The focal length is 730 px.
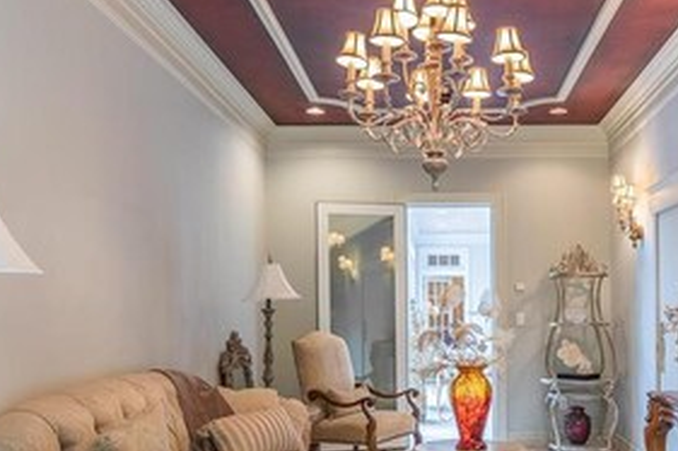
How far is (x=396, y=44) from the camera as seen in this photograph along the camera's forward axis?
3228 millimetres

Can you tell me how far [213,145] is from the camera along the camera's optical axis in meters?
5.65

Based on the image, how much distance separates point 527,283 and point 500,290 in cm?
26

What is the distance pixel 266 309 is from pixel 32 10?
137 inches

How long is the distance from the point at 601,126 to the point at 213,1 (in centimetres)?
396

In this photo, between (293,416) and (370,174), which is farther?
(370,174)

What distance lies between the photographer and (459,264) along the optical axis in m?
9.80

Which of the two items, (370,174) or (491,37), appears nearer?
(491,37)

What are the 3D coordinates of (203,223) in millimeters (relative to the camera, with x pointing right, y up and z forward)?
(-891, 1, 5375)

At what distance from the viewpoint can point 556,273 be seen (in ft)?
21.3

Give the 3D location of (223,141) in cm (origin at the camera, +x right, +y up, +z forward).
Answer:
(-83, 63, 590)

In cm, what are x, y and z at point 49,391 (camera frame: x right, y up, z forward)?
(-116, -70, 325)

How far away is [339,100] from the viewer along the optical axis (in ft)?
20.2

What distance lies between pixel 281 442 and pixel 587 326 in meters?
3.38

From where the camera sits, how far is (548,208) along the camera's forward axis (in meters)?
6.76

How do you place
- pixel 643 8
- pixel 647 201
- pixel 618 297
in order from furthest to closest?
pixel 618 297, pixel 647 201, pixel 643 8

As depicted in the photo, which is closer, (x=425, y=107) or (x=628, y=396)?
(x=425, y=107)

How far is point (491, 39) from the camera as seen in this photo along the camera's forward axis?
4.74 m

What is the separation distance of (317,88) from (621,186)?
2617mm

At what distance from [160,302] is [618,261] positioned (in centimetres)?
394

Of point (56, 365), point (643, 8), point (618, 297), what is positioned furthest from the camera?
point (618, 297)

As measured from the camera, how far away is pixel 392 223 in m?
6.98

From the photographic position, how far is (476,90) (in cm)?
364
